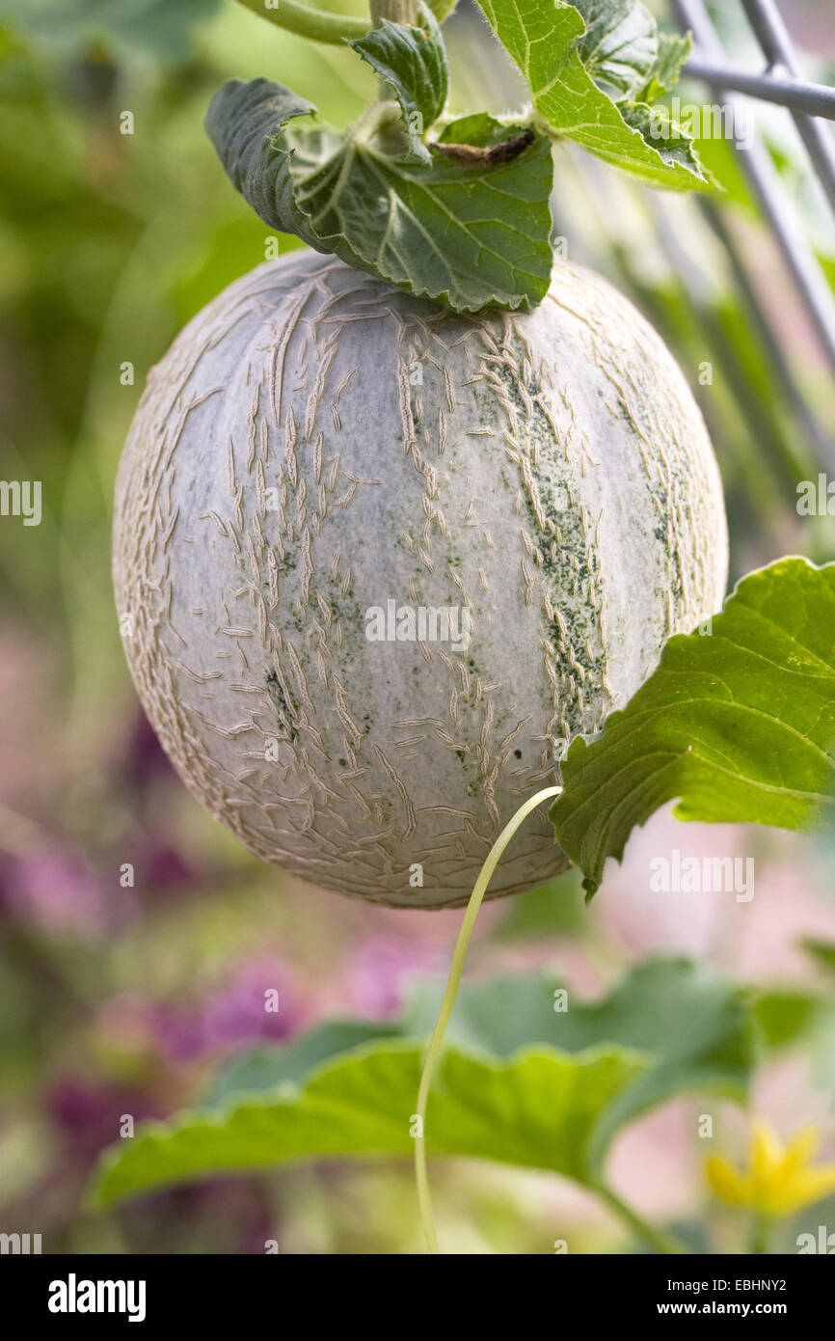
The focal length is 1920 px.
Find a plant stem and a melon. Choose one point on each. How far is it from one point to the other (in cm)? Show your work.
Plant stem: at (450, 1000), depth: about 37.8 cm
Melon: at (404, 562), depth: about 37.8 cm
Difference in the image plane: about 8.7 cm
Depth difference = 37.8 - 37.8 = 0.0 cm
Distance = sqrt(difference in the image plane^2 + depth difference^2) = sqrt(8.7^2 + 0.0^2) = 8.7 cm
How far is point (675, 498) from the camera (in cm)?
40.1
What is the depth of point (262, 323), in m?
0.40
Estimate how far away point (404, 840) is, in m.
0.40
